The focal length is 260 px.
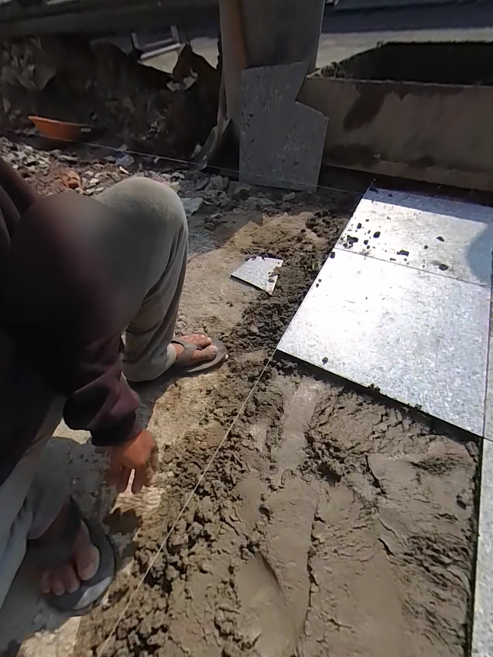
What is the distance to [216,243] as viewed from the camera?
0.974 meters

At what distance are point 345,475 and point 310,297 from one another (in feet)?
1.318

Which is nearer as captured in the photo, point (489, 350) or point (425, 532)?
point (425, 532)

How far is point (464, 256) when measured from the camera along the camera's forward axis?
0.722 m

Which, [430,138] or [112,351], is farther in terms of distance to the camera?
[430,138]

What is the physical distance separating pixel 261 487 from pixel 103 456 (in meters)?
0.336

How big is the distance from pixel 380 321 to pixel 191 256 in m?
0.653

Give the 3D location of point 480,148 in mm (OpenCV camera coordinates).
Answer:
(737, -567, 826)

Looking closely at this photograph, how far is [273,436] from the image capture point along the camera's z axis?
496 mm

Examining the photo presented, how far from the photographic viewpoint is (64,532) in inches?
16.99

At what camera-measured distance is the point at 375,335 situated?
1.957 feet

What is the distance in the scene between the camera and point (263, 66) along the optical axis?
3.408ft

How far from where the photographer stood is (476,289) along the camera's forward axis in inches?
25.64

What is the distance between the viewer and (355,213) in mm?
884

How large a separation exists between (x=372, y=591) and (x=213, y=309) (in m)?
0.641

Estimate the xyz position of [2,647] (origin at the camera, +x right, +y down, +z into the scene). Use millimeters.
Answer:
(-355, 464, 382)

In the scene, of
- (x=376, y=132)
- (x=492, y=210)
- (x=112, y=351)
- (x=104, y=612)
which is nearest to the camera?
(x=112, y=351)

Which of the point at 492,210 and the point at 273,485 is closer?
the point at 273,485

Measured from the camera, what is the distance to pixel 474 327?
59.2 cm

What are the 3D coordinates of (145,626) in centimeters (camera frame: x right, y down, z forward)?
(-14.1, 41.4, 36.6)

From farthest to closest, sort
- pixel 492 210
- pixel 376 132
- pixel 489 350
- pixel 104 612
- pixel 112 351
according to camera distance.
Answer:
pixel 376 132 > pixel 492 210 > pixel 489 350 > pixel 104 612 > pixel 112 351

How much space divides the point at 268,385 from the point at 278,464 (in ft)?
0.506

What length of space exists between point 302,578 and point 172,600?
188 millimetres
